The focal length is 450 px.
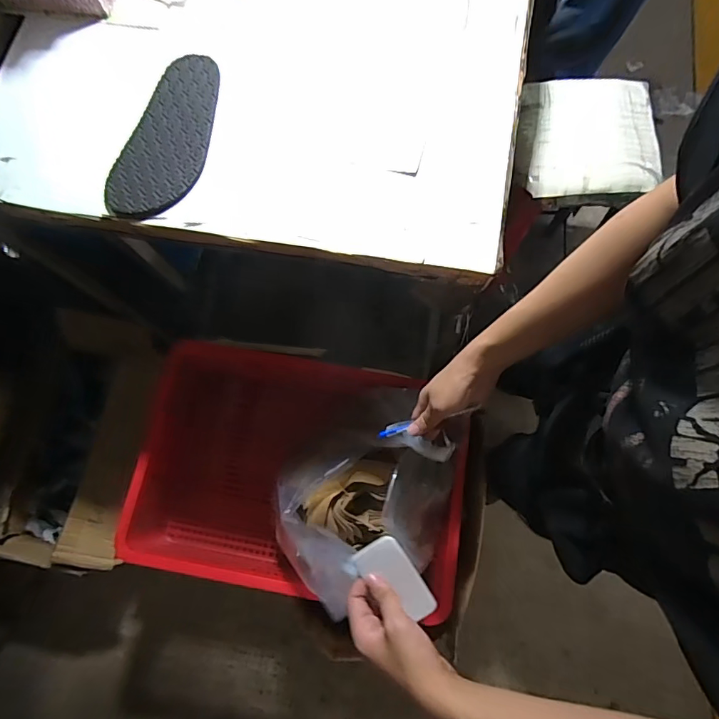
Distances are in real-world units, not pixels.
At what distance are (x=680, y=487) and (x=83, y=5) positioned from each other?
3.086ft

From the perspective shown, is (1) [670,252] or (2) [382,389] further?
(2) [382,389]

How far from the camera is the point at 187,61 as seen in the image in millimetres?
640

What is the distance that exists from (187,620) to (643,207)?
1.408 m

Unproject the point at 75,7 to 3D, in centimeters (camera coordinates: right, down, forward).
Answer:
(-42.5, -52.7, 68.1)

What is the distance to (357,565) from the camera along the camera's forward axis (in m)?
0.488

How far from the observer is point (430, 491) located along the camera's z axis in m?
0.796

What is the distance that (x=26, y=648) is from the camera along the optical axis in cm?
125.0

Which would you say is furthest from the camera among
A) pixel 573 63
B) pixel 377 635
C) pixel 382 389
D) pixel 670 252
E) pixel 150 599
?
pixel 150 599

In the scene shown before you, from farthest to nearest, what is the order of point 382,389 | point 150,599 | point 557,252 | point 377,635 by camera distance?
point 557,252
point 150,599
point 382,389
point 377,635

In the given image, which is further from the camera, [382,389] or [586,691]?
[586,691]

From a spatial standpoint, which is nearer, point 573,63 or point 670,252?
point 670,252

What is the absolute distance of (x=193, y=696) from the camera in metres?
1.202

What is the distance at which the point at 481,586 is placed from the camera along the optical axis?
126.3cm

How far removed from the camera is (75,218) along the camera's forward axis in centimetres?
58.3

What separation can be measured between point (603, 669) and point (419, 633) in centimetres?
108.7

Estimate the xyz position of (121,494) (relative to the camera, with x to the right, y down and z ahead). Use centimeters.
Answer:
(-54.3, 30.8, 103.8)

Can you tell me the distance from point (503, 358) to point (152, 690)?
4.357 feet

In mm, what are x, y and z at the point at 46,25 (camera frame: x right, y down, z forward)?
(-485, -518, 705)

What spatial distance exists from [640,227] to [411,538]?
59.7 cm

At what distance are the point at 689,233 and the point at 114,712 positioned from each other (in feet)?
5.238

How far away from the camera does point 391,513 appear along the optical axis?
0.717m

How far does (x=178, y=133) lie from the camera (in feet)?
2.003
